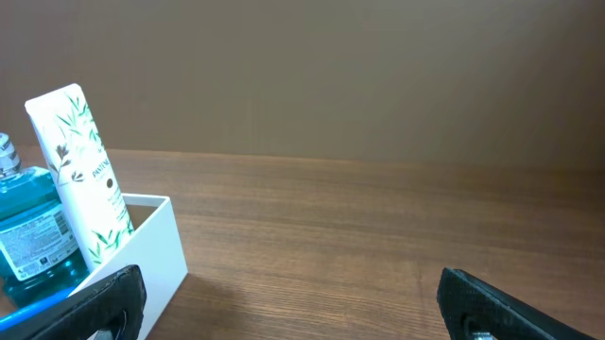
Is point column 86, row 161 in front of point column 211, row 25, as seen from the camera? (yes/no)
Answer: yes
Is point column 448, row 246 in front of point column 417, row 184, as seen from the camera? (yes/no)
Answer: yes
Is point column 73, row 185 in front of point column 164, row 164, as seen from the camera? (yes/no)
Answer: yes
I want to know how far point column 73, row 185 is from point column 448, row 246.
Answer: 40.7 centimetres
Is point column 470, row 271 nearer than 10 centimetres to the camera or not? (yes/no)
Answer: no
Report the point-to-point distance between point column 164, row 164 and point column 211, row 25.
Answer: 28.6 centimetres
